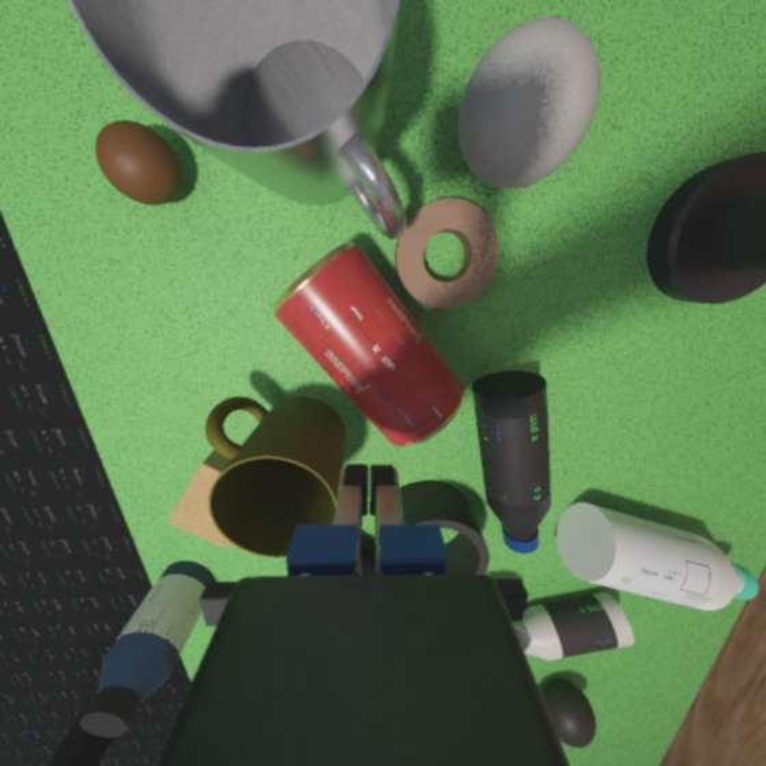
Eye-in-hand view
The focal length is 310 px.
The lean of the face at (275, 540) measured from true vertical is 0°.
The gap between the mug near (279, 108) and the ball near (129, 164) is 1.4 in.
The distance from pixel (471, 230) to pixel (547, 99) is 2.7 in.
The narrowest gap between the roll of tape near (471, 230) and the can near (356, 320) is 0.4 in.
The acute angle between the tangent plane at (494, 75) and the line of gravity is 40°.
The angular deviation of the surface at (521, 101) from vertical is 65°.
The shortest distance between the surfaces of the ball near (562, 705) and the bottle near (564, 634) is 3.6 in.
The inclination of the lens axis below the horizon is 70°.
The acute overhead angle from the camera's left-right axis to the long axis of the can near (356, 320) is 52°.
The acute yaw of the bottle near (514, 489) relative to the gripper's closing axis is 76°.
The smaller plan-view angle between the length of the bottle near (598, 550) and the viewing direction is 66°.
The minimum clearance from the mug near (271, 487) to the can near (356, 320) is 1.1 in.
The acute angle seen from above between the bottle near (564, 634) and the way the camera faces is 82°.
